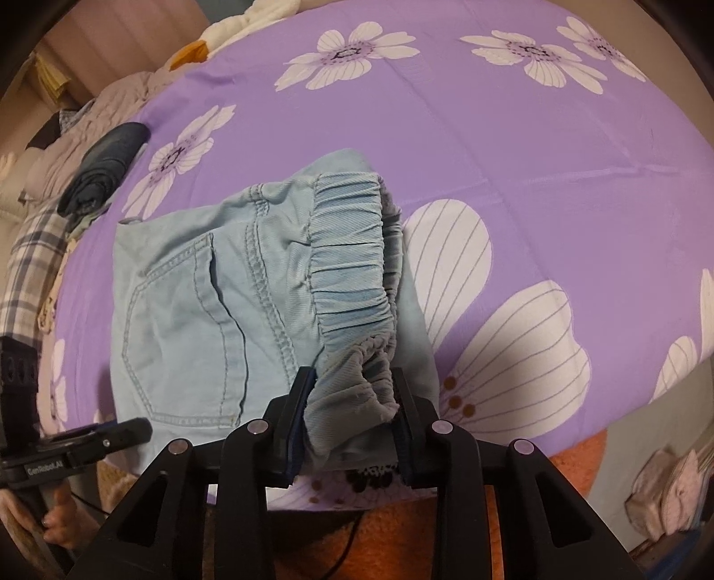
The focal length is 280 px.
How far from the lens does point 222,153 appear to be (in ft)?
0.860

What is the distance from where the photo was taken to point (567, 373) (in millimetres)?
106

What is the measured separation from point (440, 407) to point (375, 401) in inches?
2.12

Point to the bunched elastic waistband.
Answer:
(352,250)

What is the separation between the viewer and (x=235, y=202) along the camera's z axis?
146mm

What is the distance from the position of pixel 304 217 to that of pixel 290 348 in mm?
66

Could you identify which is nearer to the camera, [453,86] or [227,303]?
[227,303]

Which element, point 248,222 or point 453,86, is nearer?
point 248,222

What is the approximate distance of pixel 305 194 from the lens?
0.443 ft

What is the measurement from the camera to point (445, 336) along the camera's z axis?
0.130 metres

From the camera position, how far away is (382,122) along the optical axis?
202 millimetres

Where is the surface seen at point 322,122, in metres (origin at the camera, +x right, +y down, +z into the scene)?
(-0.033, -0.181, 0.227)

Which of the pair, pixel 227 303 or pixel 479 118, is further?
pixel 479 118

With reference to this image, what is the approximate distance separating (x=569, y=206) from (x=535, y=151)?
0.057m

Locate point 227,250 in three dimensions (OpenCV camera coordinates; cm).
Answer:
(-7.2, -3.1, 13.9)

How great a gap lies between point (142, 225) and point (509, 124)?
12.14 inches

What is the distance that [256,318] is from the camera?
139 mm

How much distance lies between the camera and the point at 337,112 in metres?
0.228
